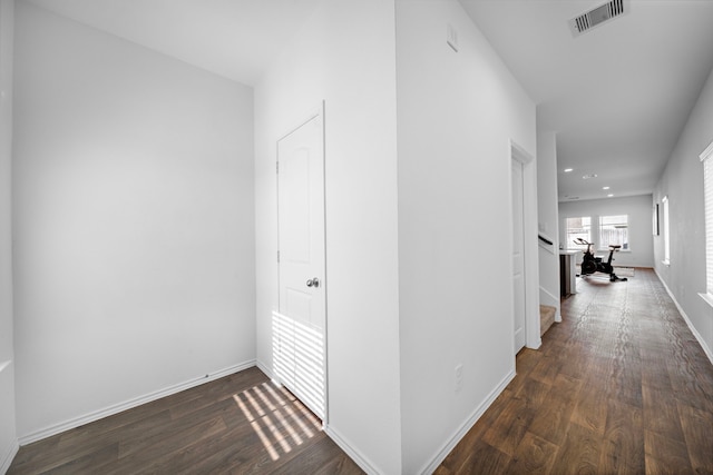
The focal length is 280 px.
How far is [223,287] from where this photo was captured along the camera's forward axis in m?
2.56

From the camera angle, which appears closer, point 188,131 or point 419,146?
point 419,146

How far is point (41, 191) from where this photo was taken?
70.6 inches

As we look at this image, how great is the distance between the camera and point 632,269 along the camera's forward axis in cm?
962

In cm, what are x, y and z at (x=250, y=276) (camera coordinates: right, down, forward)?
(-105, 38, 273)

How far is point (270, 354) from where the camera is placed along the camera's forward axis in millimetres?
2508

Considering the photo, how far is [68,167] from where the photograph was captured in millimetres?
1886

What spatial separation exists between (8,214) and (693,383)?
5060 millimetres

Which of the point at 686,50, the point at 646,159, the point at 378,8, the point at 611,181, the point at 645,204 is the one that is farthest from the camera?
the point at 645,204

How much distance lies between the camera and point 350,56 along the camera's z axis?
1.58m

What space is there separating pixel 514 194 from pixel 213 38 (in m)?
3.00

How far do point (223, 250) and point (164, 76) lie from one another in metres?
1.52

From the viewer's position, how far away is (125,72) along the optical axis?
211 cm

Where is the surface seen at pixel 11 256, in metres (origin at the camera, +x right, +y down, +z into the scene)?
(-2.09, 0.11, 1.68)

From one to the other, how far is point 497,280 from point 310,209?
1572 millimetres

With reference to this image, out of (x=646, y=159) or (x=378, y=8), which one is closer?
(x=378, y=8)

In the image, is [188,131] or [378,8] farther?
[188,131]

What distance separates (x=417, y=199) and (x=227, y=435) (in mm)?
1879

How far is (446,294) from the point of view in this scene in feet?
5.35

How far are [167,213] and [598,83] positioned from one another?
13.8ft

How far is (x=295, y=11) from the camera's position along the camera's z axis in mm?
1897

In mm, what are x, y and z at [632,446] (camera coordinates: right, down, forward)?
(1599, 1215, 1610)

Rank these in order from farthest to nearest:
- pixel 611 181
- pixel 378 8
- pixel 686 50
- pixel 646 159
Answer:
pixel 611 181 → pixel 646 159 → pixel 686 50 → pixel 378 8
